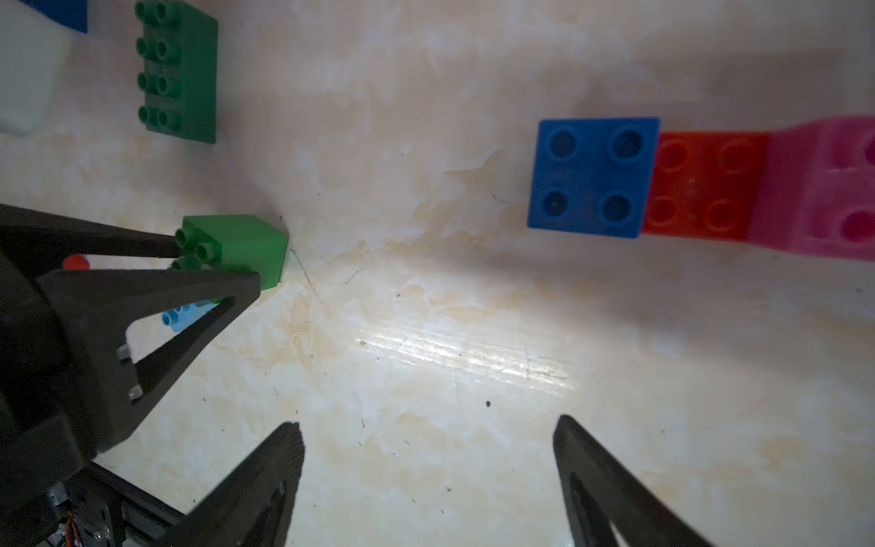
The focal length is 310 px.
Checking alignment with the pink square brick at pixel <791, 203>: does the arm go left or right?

right

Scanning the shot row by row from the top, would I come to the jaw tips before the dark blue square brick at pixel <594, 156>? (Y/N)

N

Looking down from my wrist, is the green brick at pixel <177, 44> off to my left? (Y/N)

Y

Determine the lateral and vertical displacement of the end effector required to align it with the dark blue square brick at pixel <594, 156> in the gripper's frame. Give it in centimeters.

4.8 to the right / 7.4 up

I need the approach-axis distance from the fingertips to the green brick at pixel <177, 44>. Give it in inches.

5.3

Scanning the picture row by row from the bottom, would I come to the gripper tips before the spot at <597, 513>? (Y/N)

N

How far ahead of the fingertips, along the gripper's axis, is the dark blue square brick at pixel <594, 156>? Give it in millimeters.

32

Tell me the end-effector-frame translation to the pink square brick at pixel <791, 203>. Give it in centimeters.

9.5 to the right / 6.5 up / 1.7 forward

